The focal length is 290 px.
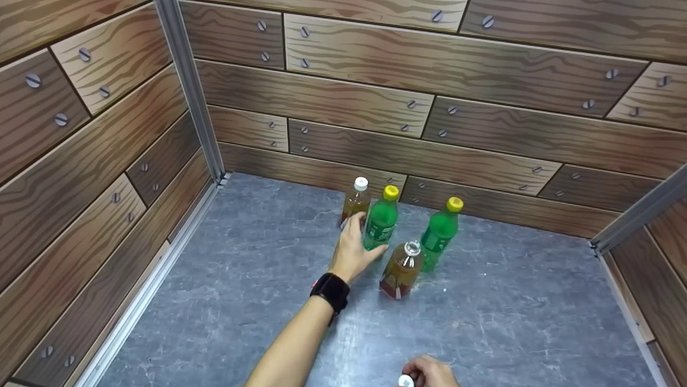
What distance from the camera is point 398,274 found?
624 millimetres

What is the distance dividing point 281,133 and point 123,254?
0.473 meters

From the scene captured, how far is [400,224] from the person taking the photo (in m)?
0.850

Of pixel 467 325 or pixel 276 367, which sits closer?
pixel 276 367

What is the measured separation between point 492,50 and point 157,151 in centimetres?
76.2

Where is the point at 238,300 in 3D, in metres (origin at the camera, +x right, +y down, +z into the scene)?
(-0.217, 0.260, 0.672)

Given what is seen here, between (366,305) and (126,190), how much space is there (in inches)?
23.18

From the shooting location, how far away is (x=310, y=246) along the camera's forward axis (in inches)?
30.63

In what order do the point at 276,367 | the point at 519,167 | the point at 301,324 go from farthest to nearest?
the point at 519,167 → the point at 301,324 → the point at 276,367

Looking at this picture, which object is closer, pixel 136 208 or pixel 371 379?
pixel 371 379

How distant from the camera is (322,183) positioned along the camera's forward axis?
920 millimetres

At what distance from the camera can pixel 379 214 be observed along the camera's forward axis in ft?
2.145

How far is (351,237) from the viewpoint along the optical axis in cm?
61.5

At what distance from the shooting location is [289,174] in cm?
91.7

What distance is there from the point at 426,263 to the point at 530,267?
285mm

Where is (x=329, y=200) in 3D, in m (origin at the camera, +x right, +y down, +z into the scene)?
(-0.008, 0.041, 0.892)

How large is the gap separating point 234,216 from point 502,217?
0.792 meters

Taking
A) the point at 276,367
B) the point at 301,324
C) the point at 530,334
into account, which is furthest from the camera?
the point at 530,334

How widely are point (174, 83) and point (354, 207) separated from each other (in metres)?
0.533

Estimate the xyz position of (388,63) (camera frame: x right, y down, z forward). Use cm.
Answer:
(12.1, -26.9, 63.5)

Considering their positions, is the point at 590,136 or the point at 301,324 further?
the point at 590,136

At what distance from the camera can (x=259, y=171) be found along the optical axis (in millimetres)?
934

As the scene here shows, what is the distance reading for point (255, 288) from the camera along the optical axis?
27.31 inches
